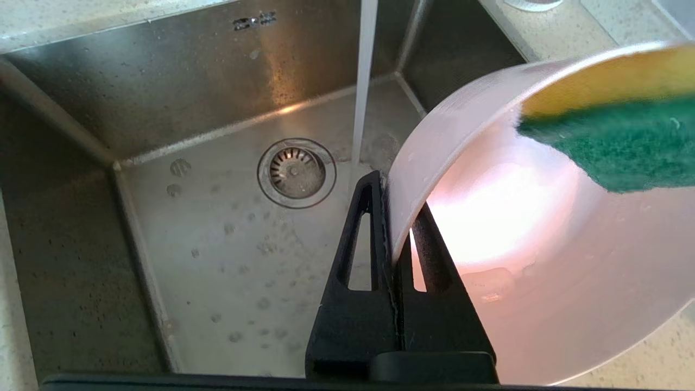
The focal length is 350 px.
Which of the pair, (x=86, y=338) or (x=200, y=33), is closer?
(x=86, y=338)

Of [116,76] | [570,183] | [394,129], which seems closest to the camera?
[570,183]

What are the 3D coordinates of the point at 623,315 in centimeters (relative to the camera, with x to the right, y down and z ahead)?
(13.2, 5.5, 16.8)

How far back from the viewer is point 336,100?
0.565 meters

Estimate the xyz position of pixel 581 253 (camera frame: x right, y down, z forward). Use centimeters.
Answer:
(12.5, 2.9, 18.7)

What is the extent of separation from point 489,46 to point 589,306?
1.081 ft

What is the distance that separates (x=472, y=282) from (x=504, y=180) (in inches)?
2.35

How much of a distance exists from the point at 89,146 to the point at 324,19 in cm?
33.1

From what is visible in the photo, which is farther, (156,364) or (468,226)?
(156,364)

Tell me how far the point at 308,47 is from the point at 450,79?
19.7 centimetres

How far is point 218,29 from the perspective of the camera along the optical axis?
1.252 feet

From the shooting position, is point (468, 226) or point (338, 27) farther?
point (338, 27)

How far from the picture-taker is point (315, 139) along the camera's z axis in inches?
21.33

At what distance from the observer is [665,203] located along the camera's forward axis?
164mm

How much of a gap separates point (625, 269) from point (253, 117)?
482 millimetres

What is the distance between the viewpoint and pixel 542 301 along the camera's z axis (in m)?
0.189

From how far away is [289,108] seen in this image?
546mm

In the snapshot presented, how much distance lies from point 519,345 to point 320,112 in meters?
0.454

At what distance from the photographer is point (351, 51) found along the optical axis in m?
0.501

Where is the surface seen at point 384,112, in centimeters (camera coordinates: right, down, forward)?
(5.8, -14.1, 56.7)

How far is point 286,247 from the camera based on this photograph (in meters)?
0.485

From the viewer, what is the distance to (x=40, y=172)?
0.325 meters

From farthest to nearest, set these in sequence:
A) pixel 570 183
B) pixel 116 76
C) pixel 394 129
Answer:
pixel 394 129 > pixel 116 76 > pixel 570 183
